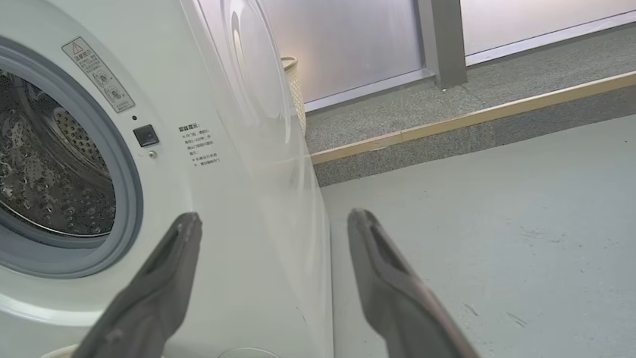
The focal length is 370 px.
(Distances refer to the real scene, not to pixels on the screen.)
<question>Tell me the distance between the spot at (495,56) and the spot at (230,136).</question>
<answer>115.6 centimeters</answer>
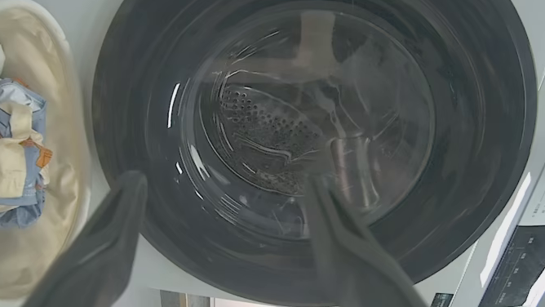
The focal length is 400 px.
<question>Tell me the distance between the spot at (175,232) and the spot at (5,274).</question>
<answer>19.8 centimeters</answer>
